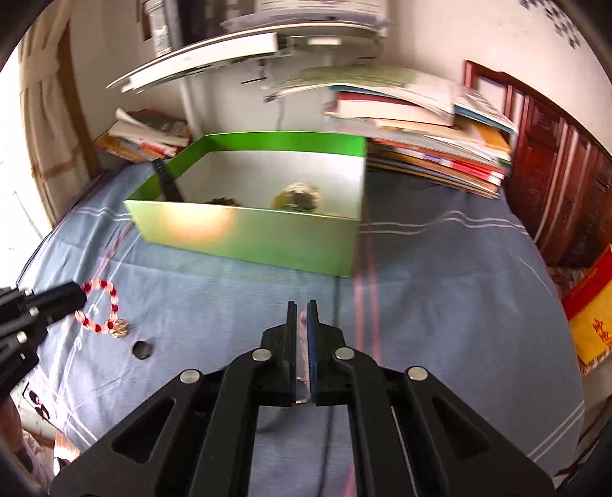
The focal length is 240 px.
> Can you tell how far the spot at pixel (224, 204) is from the camera, in centimeters? A rough figure will do. Leave out the unit.
31
> Tell me the distance from the viewpoint to the spot at pixel (212, 258). Answer in centimeters. A rough figure will do. Leave out the unit.
25
> Along the viewing direction, how far away is the spot at pixel (328, 190), in centimeters? A rough figure will do. Leave out the unit.
32
> What's the distance to the spot at pixel (225, 170) from the camera position, in centimeters? A rough figure will do. Leave out the unit.
38
> Okay, the spot at pixel (290, 333) versus the spot at pixel (476, 240): which one's closer to the camera?
spot at pixel (290, 333)
> please estimate depth for the spot at pixel (249, 104)
Answer in centimeters. A rough figure will do. Leave out the unit.
51
